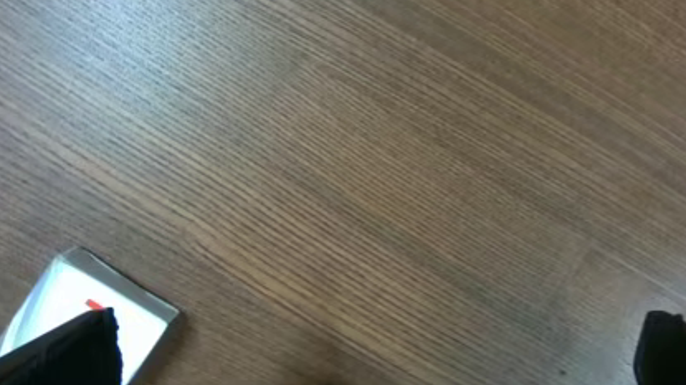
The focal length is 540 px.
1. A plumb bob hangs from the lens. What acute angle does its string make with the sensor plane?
85°.
